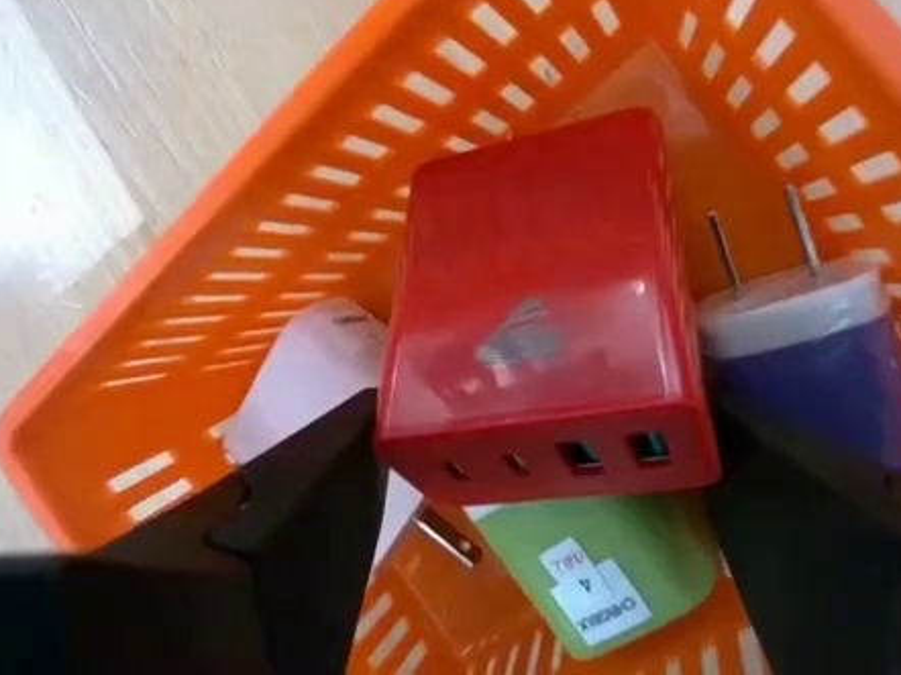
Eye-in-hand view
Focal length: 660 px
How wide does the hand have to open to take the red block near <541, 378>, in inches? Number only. 1.6
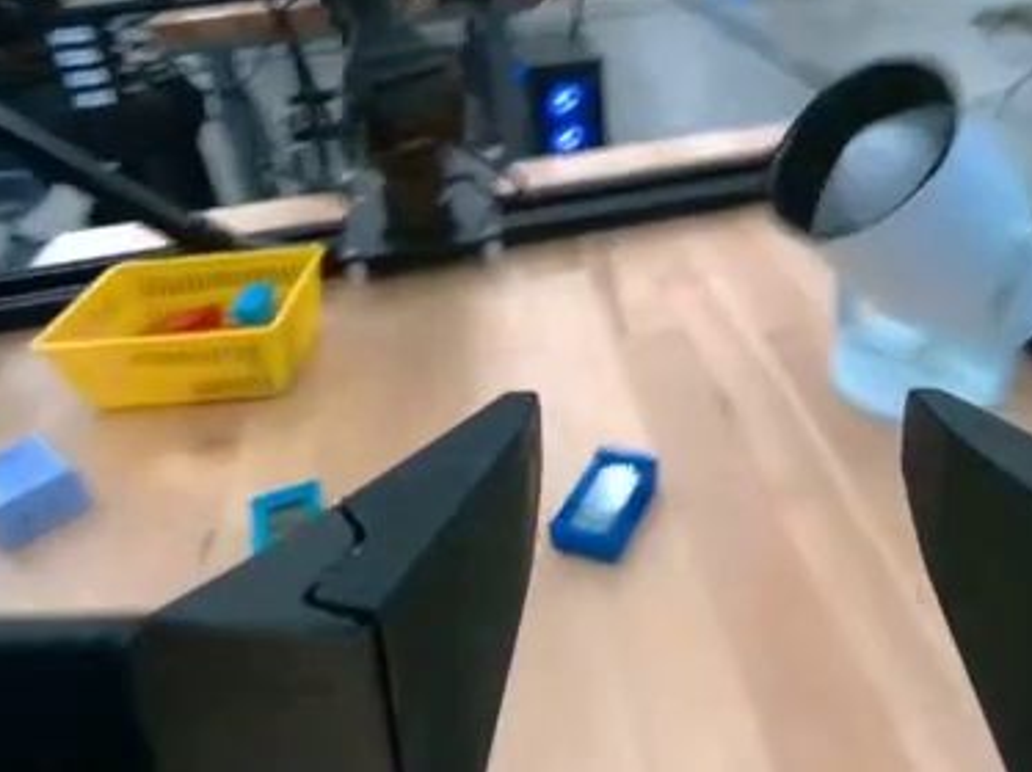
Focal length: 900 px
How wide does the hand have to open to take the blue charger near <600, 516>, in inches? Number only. 1.4
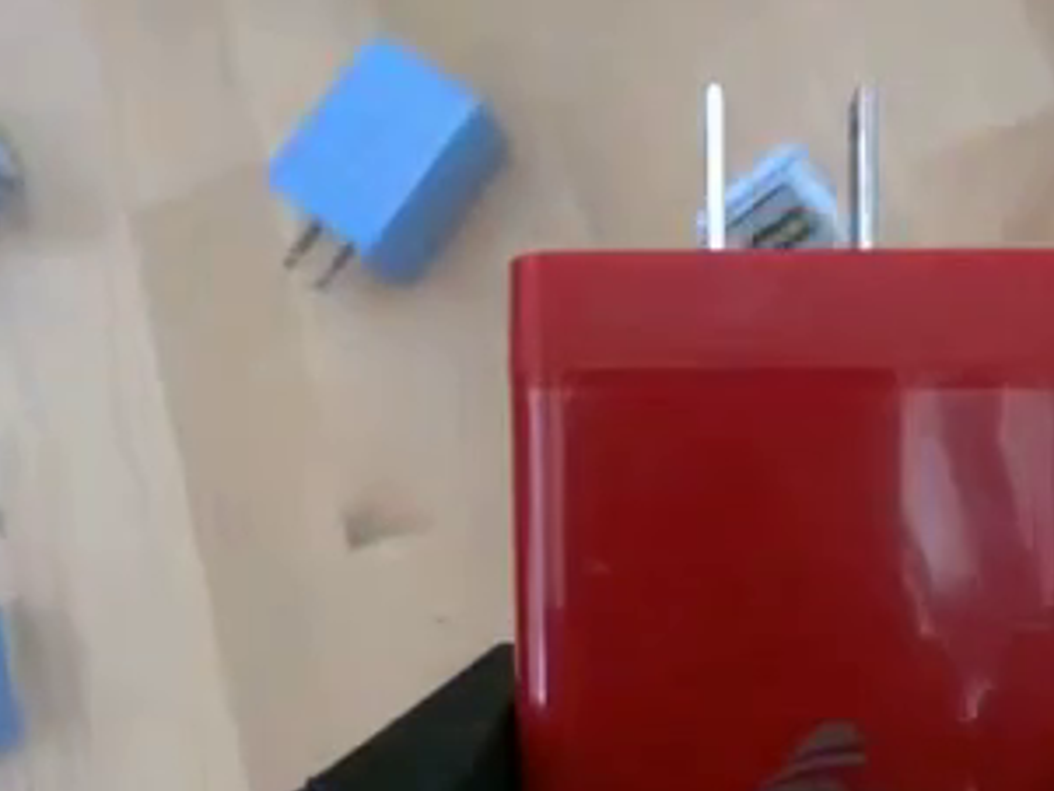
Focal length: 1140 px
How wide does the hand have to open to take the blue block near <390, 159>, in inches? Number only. 2.0
